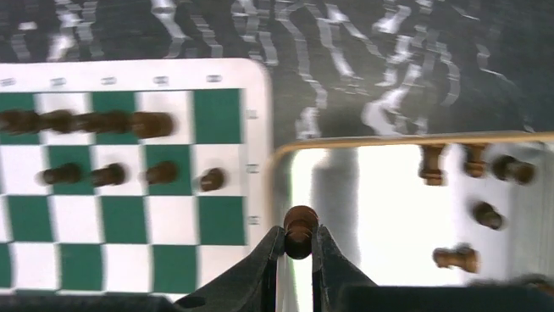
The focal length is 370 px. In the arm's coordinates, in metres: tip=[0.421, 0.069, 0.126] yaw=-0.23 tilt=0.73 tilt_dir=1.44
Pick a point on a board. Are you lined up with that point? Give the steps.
Board: at (133, 237)
Spot straight below the gripper: (317, 193)
Gap right in the picture ≈ -0.138 m
Gap up in the picture ≈ -0.035 m
Picture right, in the arm's axes = (cos(yaw), sin(yaw)) = (cos(-0.23), sin(-0.23)) = (0.974, -0.228)
Picture up, in the arm's axes = (-sin(yaw), cos(yaw)) = (0.228, 0.974)
Move = gap right * picture right + gap up * picture up = -0.138 * (0.974, -0.228) + (-0.035) * (0.228, 0.974) = (-0.142, -0.003) m
Target = tip + move = (0.421, 0.069) + (-0.142, -0.003) = (0.279, 0.066) m
Distance to move = sqrt((-0.142)^2 + (-0.003)^2) = 0.142 m
Lined up (within 0.02 m)? 0.142 >= 0.02, so no
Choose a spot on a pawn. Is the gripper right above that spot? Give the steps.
Pawn: at (106, 176)
Spot straight below the gripper: (317, 193)
Gap right in the picture ≈ -0.144 m
Gap up in the picture ≈ 0.013 m
Picture right, in the arm's axes = (cos(yaw), sin(yaw)) = (cos(-0.23), sin(-0.23)) = (0.974, -0.228)
Picture up, in the arm's axes = (-sin(yaw), cos(yaw)) = (0.228, 0.974)
Move = gap right * picture right + gap up * picture up = -0.144 * (0.974, -0.228) + 0.013 * (0.228, 0.974) = (-0.137, 0.045) m
Target = tip + move = (0.421, 0.069) + (-0.137, 0.045) = (0.284, 0.114) m
Distance to move = sqrt((-0.137)^2 + 0.045^2) = 0.144 m
Lined up (within 0.02 m)? 0.144 >= 0.02, so no
